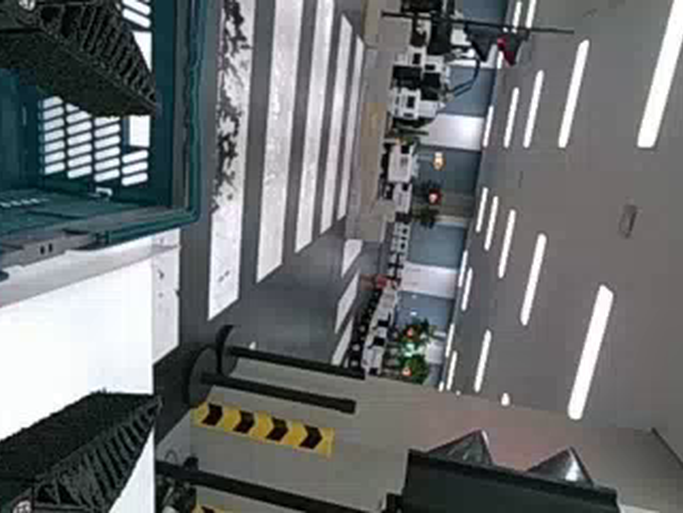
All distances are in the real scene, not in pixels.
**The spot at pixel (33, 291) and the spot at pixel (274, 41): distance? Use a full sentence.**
The direct distance between the spot at pixel (33, 291) and the spot at pixel (274, 41) works out to 2.90 m.

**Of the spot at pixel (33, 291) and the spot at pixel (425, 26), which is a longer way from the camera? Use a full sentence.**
Of the spot at pixel (33, 291) and the spot at pixel (425, 26), the camera is farther from the spot at pixel (425, 26).

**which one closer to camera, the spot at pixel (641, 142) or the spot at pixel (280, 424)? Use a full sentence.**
Of the spot at pixel (641, 142) and the spot at pixel (280, 424), the lower depth value goes to the spot at pixel (280, 424).

